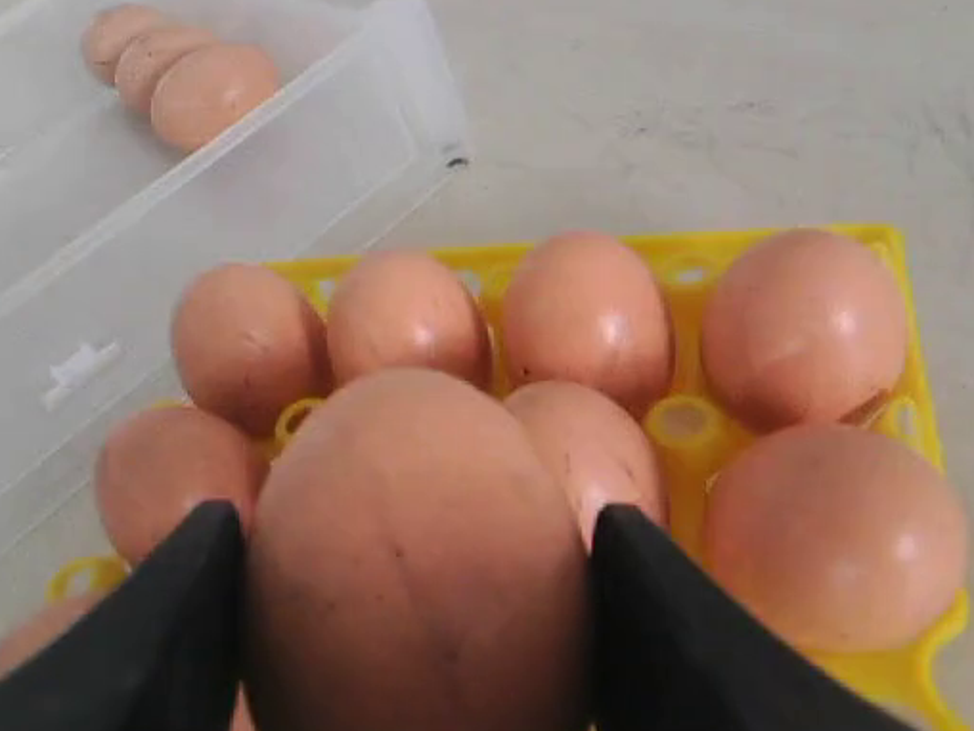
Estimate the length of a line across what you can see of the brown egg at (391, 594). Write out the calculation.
Real size ≈ 3.6 cm
Edge pixels: (249, 594), (586, 594)
Size in the image = 586 − 249 = 337 px
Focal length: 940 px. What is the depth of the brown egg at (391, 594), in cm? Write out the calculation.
Depth = focal length × real size ÷ size in the image = 940 × 3.6 ÷ 337 = 10.0 cm
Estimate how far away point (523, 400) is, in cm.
19.2
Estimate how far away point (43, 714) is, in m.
0.072
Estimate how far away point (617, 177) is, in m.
0.341
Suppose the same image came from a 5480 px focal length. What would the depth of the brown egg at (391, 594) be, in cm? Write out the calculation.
Depth = focal length × real size ÷ size in the image = 5480 × 3.6 ÷ 337 = 58.5 cm
